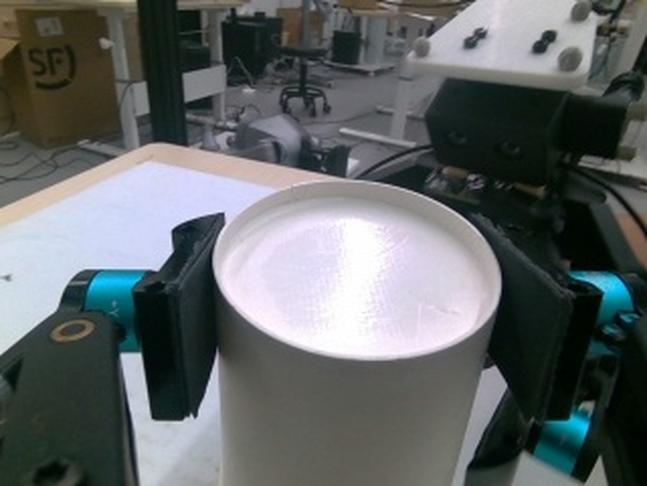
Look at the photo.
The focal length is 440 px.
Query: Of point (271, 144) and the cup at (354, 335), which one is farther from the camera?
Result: Point (271, 144) lies farther out.
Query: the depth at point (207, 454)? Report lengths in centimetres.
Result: About 23.0 cm from the camera.
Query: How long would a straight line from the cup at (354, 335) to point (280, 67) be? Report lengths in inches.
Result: They're about 154.1 in apart.
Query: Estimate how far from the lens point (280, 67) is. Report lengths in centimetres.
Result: Around 367.5 cm.
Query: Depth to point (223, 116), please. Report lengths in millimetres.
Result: Close to 2659 mm.
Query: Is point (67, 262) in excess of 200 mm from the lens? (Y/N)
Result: Y
